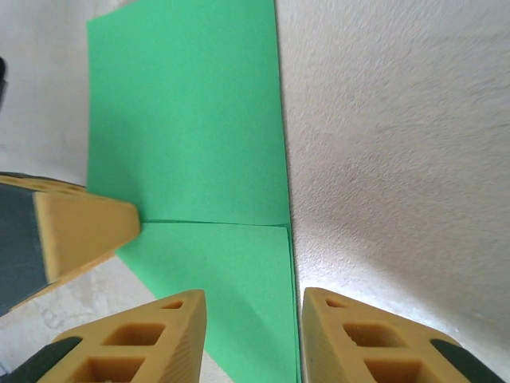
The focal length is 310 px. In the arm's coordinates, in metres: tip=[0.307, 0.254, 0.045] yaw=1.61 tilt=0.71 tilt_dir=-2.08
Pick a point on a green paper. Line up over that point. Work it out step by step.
Green paper: at (240, 262)
Spot straight below the gripper: (307, 269)
Offset right in the image ≈ -0.032 m
Offset up in the image ≈ -0.005 m (measured in the arm's xy plane; from this camera angle, the point appears above the landing spot)
Image right, in the arm's axes = (cos(yaw), sin(yaw)) = (cos(1.61), sin(1.61)) = (-0.039, 0.999)
Image up, in the arm's axes = (-sin(yaw), cos(yaw)) = (-0.999, -0.039)
Move = offset right · image right + offset up · image up = -0.032 · (-0.039, 0.999) + (-0.005) · (-0.999, -0.039) = (0.006, -0.032) m
Target = tip + move = (0.307, 0.254) + (0.006, -0.032) = (0.313, 0.222) m
Length of the move = √(0.006² + (-0.032)²) = 0.033 m
Already lined up (within 0.02 m)? 0.033 ≥ 0.02, so no
